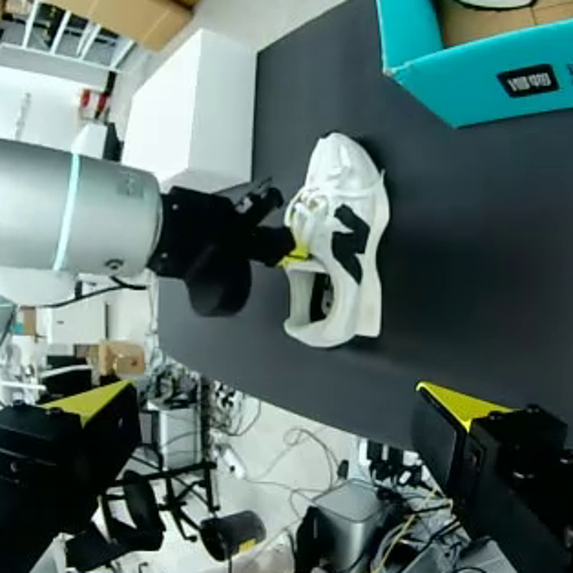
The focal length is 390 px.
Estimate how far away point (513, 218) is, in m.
0.369
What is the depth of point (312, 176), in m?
0.505
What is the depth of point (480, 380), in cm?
38.0
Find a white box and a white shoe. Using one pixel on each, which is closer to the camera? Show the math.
White box: pixel (192, 114), depth ≈ 64.4 cm
White shoe: pixel (338, 216), depth ≈ 47.2 cm
Compare the depths: 47.2 < 64.4
Answer: white shoe
